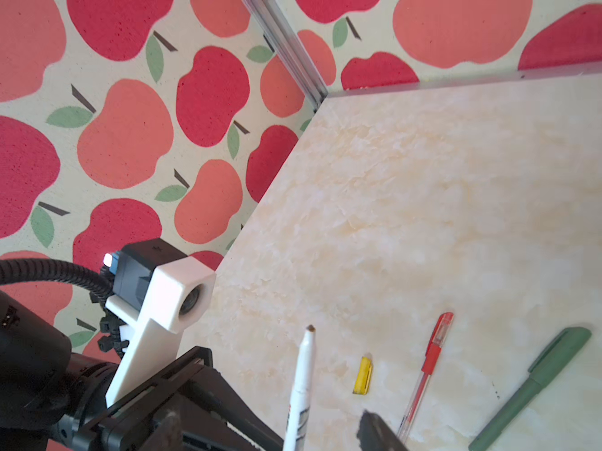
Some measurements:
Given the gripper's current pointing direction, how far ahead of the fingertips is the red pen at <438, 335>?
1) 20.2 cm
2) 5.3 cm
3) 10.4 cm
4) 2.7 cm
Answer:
1
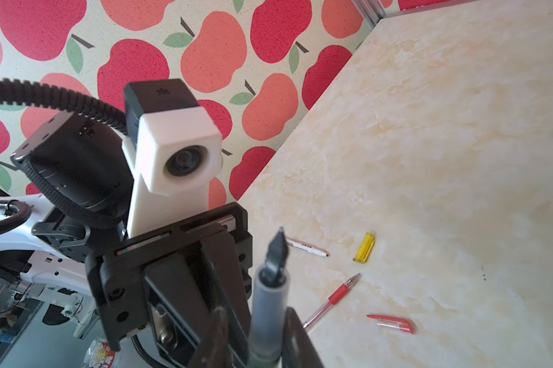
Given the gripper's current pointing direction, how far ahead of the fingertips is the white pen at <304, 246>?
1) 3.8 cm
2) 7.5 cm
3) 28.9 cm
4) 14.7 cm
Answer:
3
